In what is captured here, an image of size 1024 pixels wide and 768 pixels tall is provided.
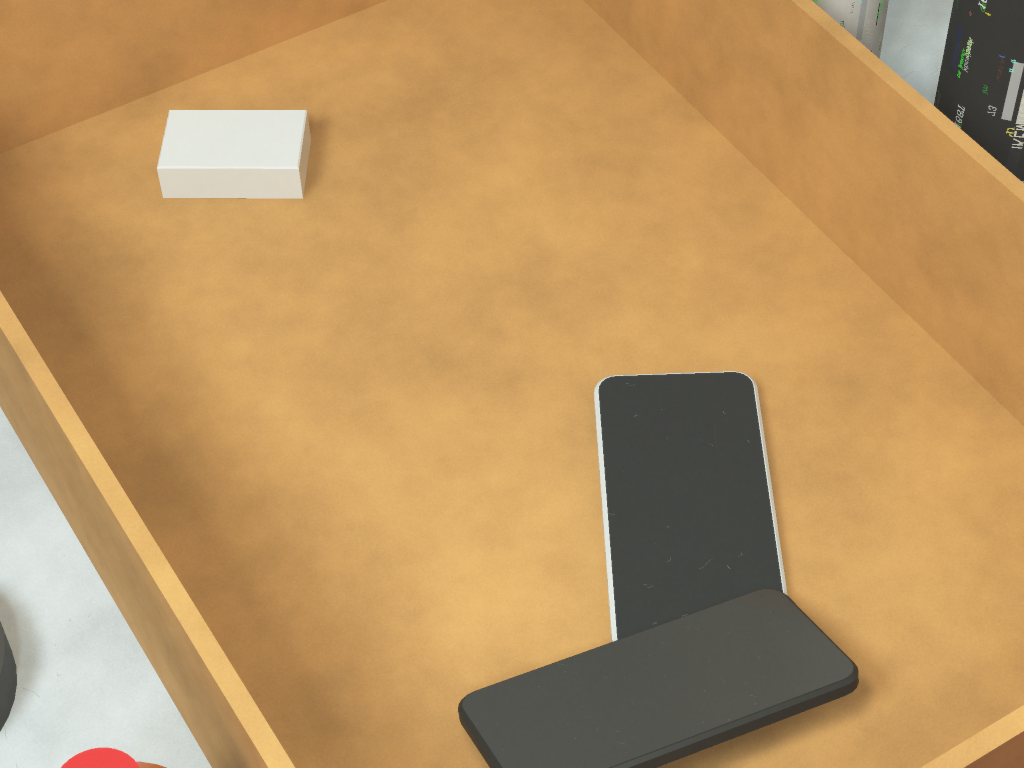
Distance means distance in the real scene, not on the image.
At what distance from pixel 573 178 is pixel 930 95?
0.203m

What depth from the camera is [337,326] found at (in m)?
0.943

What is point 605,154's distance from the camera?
40.09 inches

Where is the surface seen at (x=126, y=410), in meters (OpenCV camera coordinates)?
(-0.180, 0.012, 0.911)

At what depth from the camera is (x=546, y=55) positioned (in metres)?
1.071

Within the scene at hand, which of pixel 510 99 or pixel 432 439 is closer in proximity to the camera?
pixel 432 439

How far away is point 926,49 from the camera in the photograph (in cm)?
107.3

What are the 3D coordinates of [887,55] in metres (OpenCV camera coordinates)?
(0.206, -0.180, 1.070)

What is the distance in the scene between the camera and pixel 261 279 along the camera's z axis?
965 mm

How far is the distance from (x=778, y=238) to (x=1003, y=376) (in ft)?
0.467

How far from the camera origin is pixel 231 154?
0.991m

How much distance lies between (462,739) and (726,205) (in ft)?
1.094

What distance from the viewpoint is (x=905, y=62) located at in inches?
41.96

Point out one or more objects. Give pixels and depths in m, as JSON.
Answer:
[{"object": "phone", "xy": [662, 690], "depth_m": 0.769}]

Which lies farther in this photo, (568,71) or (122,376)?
(568,71)

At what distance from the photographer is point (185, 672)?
738 millimetres

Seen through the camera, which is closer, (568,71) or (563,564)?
(563,564)

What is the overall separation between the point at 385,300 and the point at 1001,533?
31.2 cm
